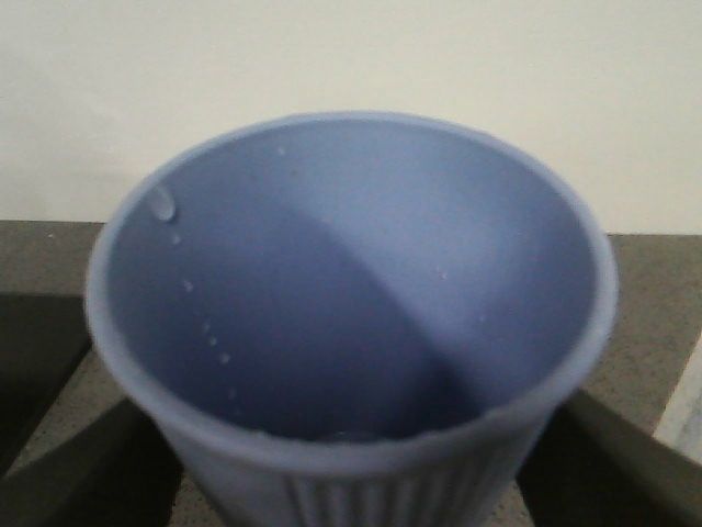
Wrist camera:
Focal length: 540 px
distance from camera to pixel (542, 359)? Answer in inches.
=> 4.1 in.
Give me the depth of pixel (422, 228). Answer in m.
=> 0.139 m.
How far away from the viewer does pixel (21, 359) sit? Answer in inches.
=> 13.7 in.
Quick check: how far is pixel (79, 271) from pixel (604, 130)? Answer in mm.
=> 417 mm.
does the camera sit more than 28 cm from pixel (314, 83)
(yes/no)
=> Yes.
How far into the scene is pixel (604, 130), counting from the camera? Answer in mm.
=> 395 mm.
